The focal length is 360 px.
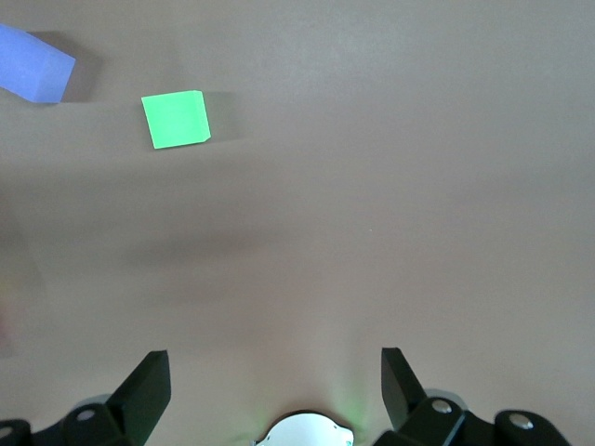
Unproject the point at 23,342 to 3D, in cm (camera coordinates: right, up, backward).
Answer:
(-43.2, -18.5, -55.8)

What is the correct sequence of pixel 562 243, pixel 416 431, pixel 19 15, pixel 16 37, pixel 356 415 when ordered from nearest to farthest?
pixel 416 431 < pixel 16 37 < pixel 19 15 < pixel 562 243 < pixel 356 415

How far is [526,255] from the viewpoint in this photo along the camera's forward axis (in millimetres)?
601

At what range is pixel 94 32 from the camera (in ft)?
1.430

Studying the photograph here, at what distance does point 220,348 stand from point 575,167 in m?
0.638

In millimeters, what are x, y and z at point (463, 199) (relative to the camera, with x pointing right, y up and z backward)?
(254, 39, -556)

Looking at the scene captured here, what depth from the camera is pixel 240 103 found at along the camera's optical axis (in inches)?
18.84

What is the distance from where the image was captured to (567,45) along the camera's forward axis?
19.55 inches

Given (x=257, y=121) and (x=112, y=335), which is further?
(x=112, y=335)

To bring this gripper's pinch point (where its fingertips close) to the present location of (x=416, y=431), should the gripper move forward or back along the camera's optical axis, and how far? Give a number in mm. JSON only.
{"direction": "back", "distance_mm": 71}

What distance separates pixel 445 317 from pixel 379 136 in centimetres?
33.9

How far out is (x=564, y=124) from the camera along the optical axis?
0.532 metres

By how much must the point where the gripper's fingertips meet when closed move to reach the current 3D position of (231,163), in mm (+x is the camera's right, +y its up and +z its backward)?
(-84, 146, -338)

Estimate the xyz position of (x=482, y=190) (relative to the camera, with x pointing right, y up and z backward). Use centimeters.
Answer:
(28.4, 5.2, -55.4)

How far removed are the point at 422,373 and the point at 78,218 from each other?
62.8 cm

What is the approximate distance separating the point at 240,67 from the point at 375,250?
1.083ft

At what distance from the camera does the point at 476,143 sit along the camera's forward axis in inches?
20.82

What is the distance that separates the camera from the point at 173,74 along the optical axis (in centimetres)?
45.9

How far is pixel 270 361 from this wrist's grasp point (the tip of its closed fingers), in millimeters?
487

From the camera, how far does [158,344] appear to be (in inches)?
22.95

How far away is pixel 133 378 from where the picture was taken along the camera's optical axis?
0.125 metres

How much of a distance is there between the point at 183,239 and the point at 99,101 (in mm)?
212

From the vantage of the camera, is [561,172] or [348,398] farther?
[348,398]

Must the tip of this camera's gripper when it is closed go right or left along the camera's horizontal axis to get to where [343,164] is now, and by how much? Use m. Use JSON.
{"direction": "right", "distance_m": 0.074}

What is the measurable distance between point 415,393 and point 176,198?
0.458m

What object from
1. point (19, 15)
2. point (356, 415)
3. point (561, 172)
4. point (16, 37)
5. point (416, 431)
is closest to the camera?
point (416, 431)

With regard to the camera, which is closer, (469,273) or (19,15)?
(19,15)
